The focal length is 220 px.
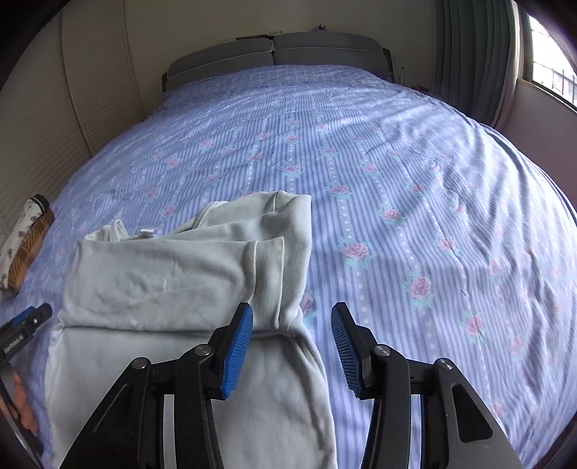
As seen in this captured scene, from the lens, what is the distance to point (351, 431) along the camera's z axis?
10.6cm

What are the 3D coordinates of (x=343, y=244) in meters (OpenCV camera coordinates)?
(0.045, -0.003, 0.193)

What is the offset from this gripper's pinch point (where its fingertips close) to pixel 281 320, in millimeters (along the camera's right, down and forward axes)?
(-8, 12, 14)

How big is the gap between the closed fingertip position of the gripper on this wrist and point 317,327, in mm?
36

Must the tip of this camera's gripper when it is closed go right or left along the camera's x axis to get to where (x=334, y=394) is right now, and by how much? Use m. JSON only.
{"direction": "right", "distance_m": 0.027}

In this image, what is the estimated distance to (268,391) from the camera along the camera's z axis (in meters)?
0.125

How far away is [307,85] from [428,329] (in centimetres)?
97.5

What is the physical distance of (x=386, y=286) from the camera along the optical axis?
0.166m

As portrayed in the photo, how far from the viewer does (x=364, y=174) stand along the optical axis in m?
0.260

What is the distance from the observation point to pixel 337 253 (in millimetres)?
187

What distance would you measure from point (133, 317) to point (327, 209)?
219mm

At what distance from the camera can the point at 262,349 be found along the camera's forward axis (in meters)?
0.142

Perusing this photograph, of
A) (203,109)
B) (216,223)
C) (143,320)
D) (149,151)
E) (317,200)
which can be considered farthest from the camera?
(203,109)

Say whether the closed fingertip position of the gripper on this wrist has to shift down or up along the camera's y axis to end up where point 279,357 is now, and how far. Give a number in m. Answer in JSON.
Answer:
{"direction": "down", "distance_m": 0.037}

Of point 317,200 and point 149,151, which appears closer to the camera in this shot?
point 317,200

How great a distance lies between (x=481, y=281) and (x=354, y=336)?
0.572ft

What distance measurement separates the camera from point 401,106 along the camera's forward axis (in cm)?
51.0

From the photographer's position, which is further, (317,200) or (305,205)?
(317,200)

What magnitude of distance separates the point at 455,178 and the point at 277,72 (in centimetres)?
123.6

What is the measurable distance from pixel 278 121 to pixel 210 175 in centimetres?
19.9

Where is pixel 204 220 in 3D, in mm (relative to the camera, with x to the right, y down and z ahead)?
(-87, -28, 209)

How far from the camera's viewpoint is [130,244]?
0.202m

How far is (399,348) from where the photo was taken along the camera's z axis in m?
0.138

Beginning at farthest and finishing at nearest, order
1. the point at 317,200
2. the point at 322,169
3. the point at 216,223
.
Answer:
the point at 322,169
the point at 317,200
the point at 216,223

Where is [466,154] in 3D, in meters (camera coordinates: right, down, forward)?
(0.334, -0.179, 0.299)

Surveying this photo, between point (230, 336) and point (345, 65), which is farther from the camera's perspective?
point (345, 65)

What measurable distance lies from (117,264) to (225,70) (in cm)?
171.7
